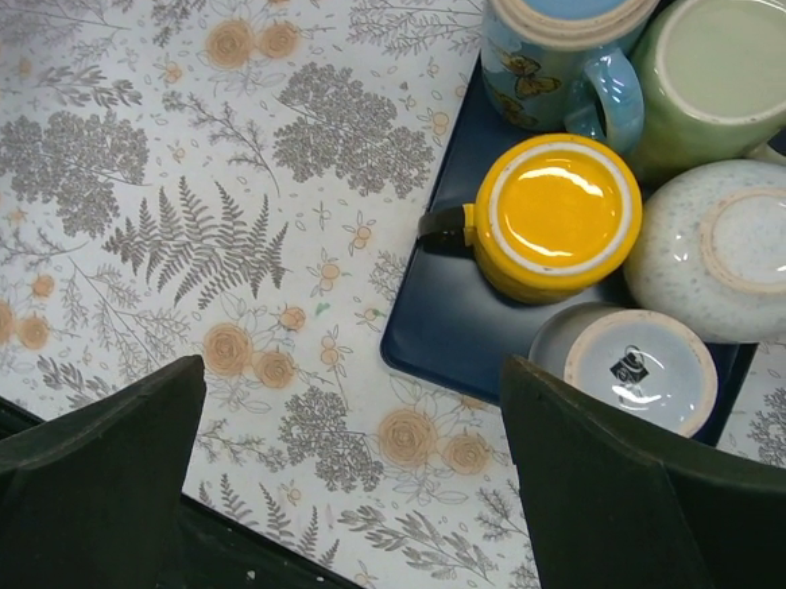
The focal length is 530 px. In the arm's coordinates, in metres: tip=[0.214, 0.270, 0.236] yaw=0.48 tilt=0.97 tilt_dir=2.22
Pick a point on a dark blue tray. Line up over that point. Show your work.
Dark blue tray: pixel (452, 332)
Spot straight below the gripper: (429, 352)
Gap right in the picture ≈ 0.016 m
Gap up in the picture ≈ 0.014 m
Picture right, in the arm's axes = (cos(yaw), sin(yaw)) = (cos(0.48), sin(0.48)) = (0.887, 0.462)
Picture up, in the arm's axes = (-sin(yaw), cos(yaw)) = (-0.462, 0.887)
Move = gap right · picture right + gap up · picture up = 0.016 · (0.887, 0.462) + 0.014 · (-0.462, 0.887) = (0.008, 0.020) m
Goal = tip + move = (0.214, 0.270) + (0.008, 0.020) = (0.222, 0.290) m
Distance to move = √(0.008² + 0.020²) = 0.022 m
Lined up before moving (within 0.02 m)? 0.022 ≥ 0.02, so no
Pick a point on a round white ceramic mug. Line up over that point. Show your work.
Round white ceramic mug: pixel (638, 360)
Spot straight below the gripper: (429, 352)
Gap right in the picture ≈ 0.109 m
Gap up in the picture ≈ -0.001 m
Picture right, in the arm's axes = (cos(yaw), sin(yaw)) = (cos(0.48), sin(0.48)) = (0.887, 0.462)
Picture up, in the arm's axes = (-sin(yaw), cos(yaw)) = (-0.462, 0.887)
Move = gap right · picture right + gap up · picture up = 0.109 · (0.887, 0.462) + (-0.001) · (-0.462, 0.887) = (0.097, 0.049) m
Goal = tip + move = (0.214, 0.270) + (0.097, 0.049) = (0.311, 0.319) m
Distance to move = √(0.097² + 0.049²) = 0.109 m
Lined up before moving (within 0.02 m)? 0.109 ≥ 0.02, so no
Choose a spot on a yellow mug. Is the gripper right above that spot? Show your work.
Yellow mug: pixel (553, 219)
Spot straight below the gripper: (429, 352)
Gap right in the picture ≈ 0.073 m
Gap up in the picture ≈ 0.070 m
Picture right, in the arm's axes = (cos(yaw), sin(yaw)) = (cos(0.48), sin(0.48)) = (0.887, 0.462)
Picture up, in the arm's axes = (-sin(yaw), cos(yaw)) = (-0.462, 0.887)
Move = gap right · picture right + gap up · picture up = 0.073 · (0.887, 0.462) + 0.070 · (-0.462, 0.887) = (0.032, 0.096) m
Goal = tip + move = (0.214, 0.270) + (0.032, 0.096) = (0.246, 0.366) m
Distance to move = √(0.032² + 0.096²) = 0.101 m
Lined up (within 0.02 m)? 0.101 ≥ 0.02, so no
